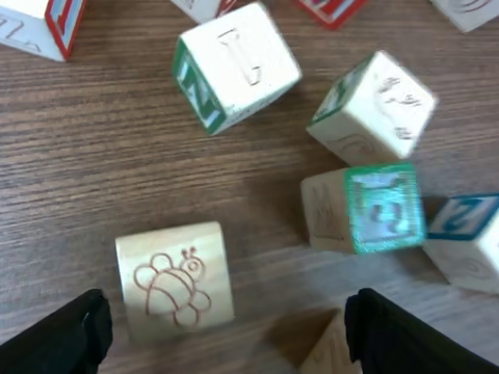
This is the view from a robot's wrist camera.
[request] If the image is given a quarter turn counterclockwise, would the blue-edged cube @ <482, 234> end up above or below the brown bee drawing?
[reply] above
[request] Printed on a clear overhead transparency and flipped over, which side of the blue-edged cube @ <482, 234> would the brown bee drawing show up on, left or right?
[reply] right
